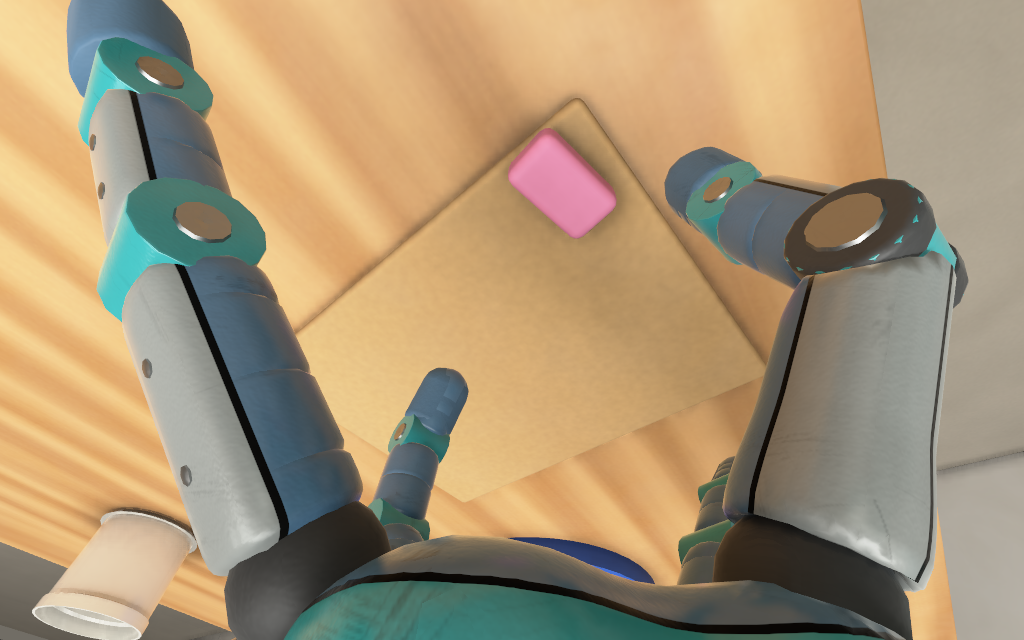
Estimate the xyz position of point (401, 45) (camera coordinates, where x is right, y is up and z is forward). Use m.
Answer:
(-0.044, 0.110, 0.182)

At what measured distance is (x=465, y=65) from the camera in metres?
0.185

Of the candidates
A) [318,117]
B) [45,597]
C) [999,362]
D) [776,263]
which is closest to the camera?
[776,263]

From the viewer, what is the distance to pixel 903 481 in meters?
0.041

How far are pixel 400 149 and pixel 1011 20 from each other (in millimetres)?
1129

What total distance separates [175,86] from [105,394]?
37.6cm

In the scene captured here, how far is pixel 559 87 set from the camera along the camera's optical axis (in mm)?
189

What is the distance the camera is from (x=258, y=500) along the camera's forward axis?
43 mm

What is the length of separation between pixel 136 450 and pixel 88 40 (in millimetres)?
428

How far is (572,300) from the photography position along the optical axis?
0.807 ft

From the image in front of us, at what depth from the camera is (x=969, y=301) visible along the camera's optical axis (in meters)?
1.106

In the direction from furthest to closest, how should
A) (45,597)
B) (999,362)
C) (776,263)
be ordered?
(999,362) > (45,597) > (776,263)

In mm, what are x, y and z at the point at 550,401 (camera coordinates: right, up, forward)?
(25, -54, 298)

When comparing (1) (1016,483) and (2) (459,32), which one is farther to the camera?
(1) (1016,483)

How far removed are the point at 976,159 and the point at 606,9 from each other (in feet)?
3.829

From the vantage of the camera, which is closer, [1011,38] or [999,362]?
[1011,38]

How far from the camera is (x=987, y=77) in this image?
32.03 inches

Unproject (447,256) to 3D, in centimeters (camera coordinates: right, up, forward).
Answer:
(-3.3, 3.3, 23.3)

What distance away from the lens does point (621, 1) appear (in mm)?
169

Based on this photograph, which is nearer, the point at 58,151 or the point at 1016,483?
the point at 58,151

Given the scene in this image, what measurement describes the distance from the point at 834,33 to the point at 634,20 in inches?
2.98

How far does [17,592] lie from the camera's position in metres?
2.771

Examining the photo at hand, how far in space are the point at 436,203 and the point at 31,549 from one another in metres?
0.666
